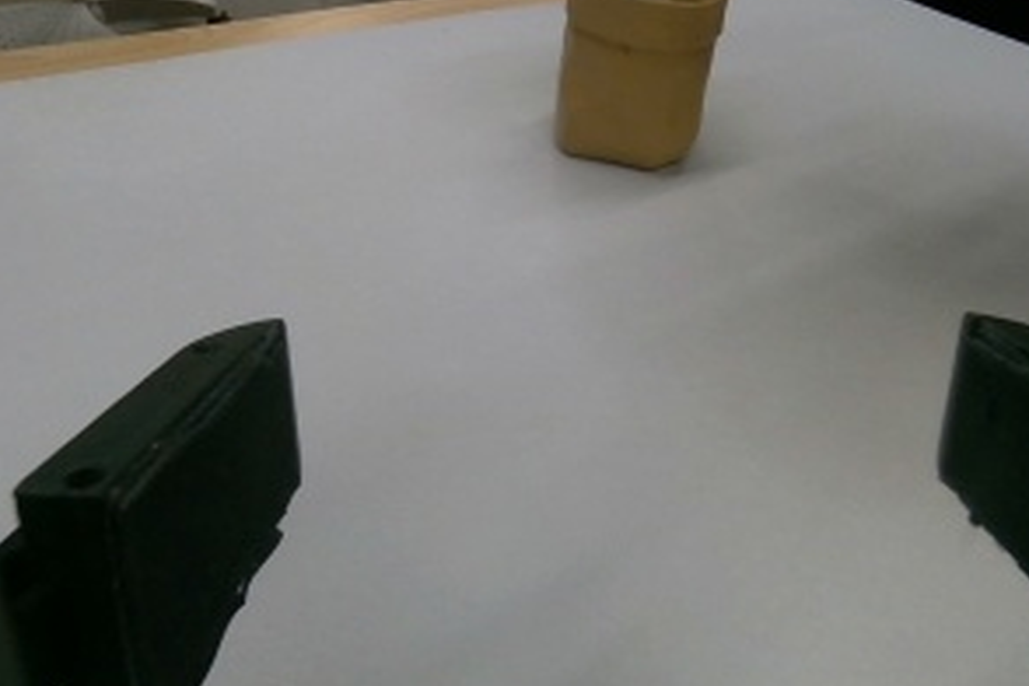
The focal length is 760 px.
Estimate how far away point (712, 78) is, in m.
0.435
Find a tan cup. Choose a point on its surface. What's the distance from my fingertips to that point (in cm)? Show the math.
Where the fingertips would meet: at (600, 358), depth ~ 11.4 cm
Tan cup: at (642, 40), depth ~ 30.1 cm
Ahead = object depth - fingertip depth = 30.1 - 11.4 = 18.7 cm
Right of the fingertips ~ 3.2 cm
Down from the fingertips ~ -11.4 cm
Distance = sqrt(ahead**2 + right**2 + down**2) = sqrt(18.7**2 + 3.2**2 + (-11.4)**2) = 22.1 cm
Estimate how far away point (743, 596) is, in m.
0.184
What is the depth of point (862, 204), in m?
0.338
